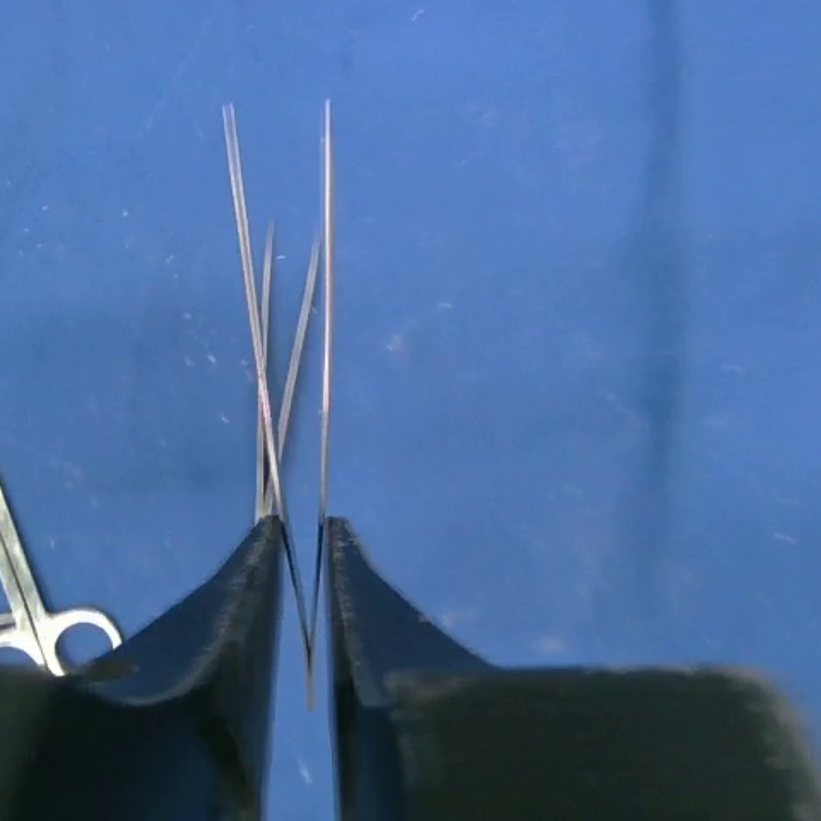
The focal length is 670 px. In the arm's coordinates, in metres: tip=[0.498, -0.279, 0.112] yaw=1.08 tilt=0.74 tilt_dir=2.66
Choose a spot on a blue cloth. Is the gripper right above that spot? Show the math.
Blue cloth: at (608, 443)
Spot straight below the gripper: (318, 463)
Gap right in the picture ~ 0.098 m
Gap up in the picture ~ 0.007 m
Picture right, in the arm's axes = (cos(yaw), sin(yaw)) = (cos(1.08), sin(1.08)) = (0.471, 0.882)
Picture up, in the arm's axes = (-sin(yaw), cos(yaw)) = (-0.882, 0.471)
Move = gap right * picture right + gap up * picture up = 0.098 * (0.471, 0.882) + 0.007 * (-0.882, 0.471) = (0.040, 0.090) m
Target = tip + move = (0.498, -0.279) + (0.040, 0.090) = (0.538, -0.189) m
Distance to move = sqrt(0.040**2 + 0.090**2) = 0.098 m
Lined up (within 0.02 m)? 0.098 >= 0.02, so no
